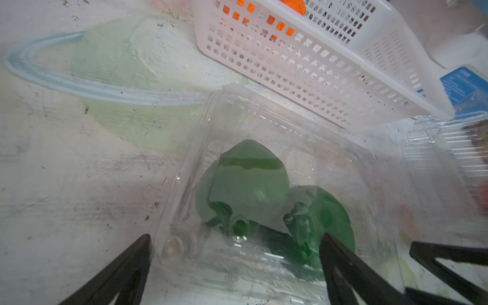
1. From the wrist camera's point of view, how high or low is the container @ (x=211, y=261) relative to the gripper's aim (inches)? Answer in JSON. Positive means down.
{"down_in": 2.1}
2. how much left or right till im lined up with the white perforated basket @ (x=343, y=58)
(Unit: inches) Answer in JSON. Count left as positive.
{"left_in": -4.1}
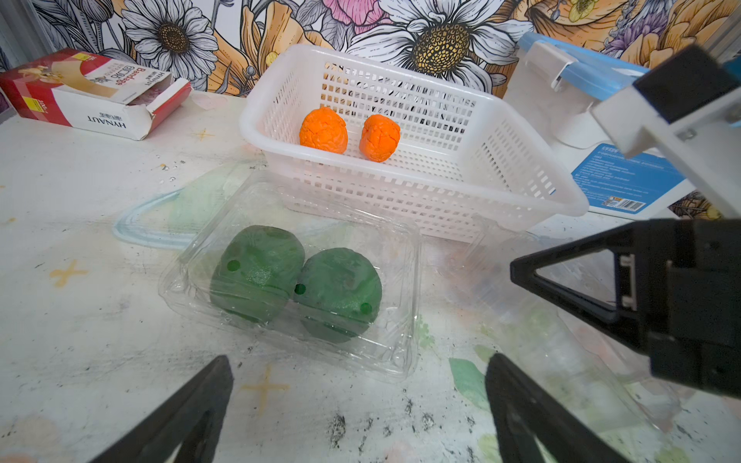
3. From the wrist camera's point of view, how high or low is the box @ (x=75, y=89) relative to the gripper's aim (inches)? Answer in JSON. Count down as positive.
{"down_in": -3.3}
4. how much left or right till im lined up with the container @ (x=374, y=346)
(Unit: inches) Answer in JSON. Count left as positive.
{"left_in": -0.4}
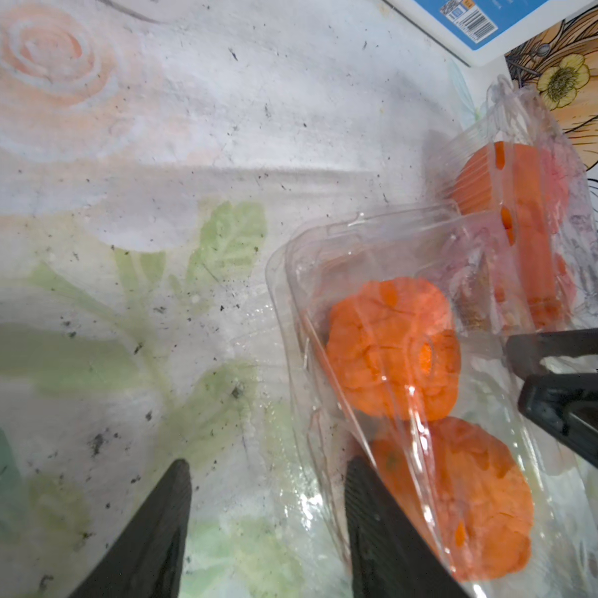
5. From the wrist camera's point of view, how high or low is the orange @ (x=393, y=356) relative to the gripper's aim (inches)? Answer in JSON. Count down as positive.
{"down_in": -0.3}
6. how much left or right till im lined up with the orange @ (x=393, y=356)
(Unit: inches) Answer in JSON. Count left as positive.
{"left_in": -1.9}
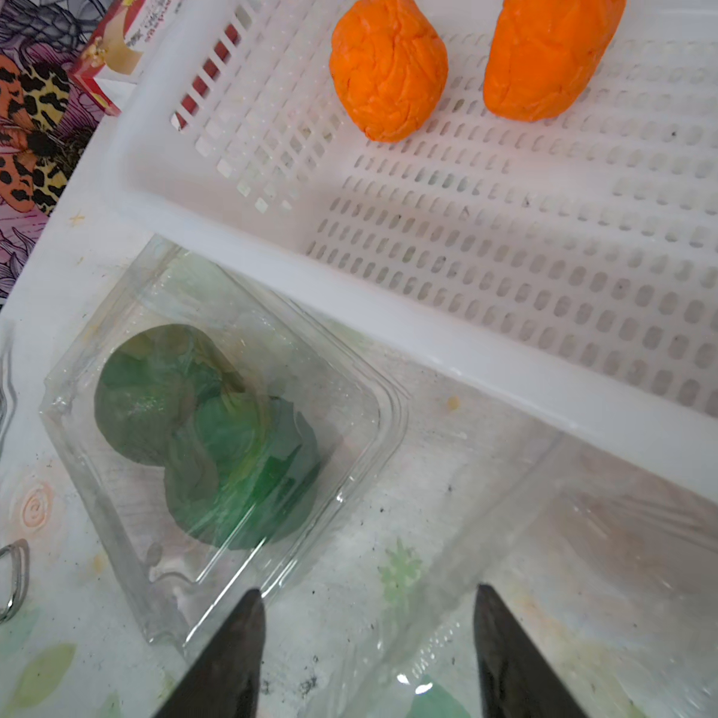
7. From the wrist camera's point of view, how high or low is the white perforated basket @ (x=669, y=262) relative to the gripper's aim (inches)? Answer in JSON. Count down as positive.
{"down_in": -1.9}
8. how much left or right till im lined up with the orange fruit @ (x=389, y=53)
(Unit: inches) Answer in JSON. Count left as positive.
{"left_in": -0.4}
